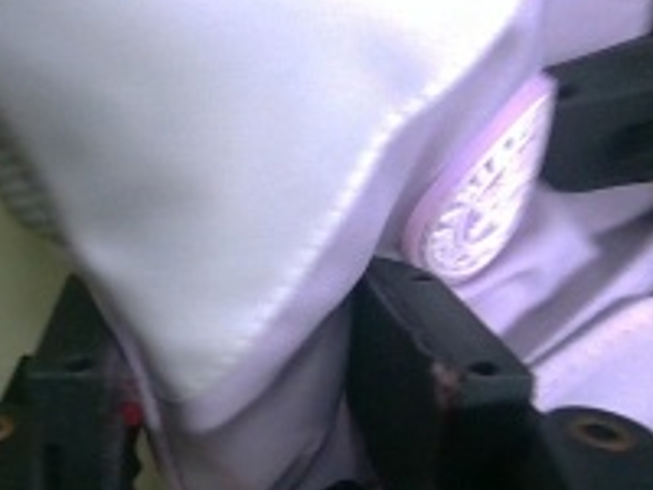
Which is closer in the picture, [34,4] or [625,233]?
[34,4]

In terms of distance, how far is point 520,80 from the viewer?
106mm

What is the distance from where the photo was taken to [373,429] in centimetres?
8.5

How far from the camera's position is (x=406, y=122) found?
8.9 cm

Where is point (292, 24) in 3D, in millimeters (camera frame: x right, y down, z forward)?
(-4, -21, 71)

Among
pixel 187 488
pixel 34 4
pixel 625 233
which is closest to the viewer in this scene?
pixel 34 4

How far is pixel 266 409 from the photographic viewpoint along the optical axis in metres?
0.09

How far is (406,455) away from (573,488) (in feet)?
0.07

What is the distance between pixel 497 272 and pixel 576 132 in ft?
0.08

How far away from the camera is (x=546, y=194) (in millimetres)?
128

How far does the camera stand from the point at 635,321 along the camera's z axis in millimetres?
122

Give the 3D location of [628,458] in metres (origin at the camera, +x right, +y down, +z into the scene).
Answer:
(0.026, 0.019, 0.067)

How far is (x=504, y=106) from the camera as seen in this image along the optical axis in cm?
10.6

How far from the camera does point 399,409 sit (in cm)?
7.9

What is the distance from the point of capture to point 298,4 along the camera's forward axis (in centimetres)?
7.1

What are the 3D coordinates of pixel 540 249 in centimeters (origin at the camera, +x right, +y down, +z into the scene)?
(3.4, 0.1, 12.5)

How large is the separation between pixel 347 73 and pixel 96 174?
28 millimetres

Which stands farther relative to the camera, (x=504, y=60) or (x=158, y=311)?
(x=504, y=60)

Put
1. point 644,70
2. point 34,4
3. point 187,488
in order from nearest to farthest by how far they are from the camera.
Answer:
point 34,4 → point 187,488 → point 644,70

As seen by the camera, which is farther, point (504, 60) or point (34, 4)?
point (504, 60)
